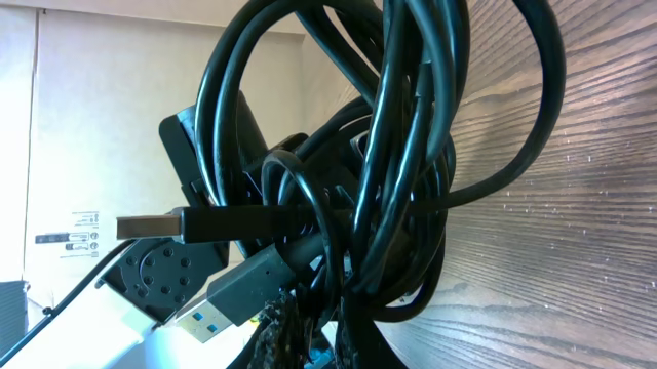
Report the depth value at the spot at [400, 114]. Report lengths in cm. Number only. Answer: 8.8
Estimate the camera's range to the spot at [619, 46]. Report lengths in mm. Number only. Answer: 173
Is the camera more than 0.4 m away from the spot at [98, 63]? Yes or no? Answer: Yes
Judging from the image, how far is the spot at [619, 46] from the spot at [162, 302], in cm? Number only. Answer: 31.4
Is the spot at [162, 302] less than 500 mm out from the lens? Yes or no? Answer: Yes
